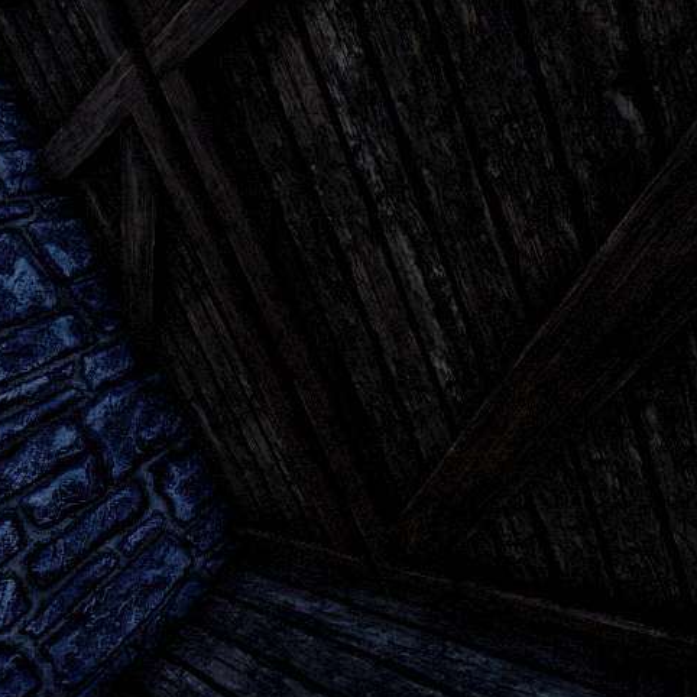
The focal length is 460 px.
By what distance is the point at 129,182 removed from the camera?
7.84 ft

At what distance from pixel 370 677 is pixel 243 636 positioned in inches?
36.4

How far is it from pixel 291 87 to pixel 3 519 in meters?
2.72

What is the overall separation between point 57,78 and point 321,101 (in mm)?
1835

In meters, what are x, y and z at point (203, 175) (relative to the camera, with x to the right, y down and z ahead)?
(-0.67, -0.80, 2.04)

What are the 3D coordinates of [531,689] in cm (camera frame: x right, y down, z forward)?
(76, 142, 213)

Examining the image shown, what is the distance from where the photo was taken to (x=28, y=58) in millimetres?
2485

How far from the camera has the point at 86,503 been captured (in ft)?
9.48

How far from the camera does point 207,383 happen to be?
301 cm

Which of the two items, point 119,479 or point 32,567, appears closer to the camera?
point 32,567

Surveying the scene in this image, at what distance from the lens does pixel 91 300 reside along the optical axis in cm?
300

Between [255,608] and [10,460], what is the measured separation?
5.77 feet

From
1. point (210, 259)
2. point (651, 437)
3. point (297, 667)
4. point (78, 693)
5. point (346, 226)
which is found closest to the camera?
point (651, 437)

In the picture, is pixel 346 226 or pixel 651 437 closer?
pixel 651 437

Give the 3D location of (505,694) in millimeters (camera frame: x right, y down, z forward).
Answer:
(659, 1460, 2144)

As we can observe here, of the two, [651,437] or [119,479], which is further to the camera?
[119,479]

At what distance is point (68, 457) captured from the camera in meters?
2.83

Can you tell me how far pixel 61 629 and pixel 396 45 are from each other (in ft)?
11.3

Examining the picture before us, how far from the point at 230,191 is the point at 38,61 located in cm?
164

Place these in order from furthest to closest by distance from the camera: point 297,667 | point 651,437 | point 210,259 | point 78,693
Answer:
point 78,693
point 297,667
point 210,259
point 651,437

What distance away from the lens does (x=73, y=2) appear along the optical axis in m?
2.09

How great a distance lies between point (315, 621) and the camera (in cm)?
286

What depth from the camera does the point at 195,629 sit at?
10.3ft
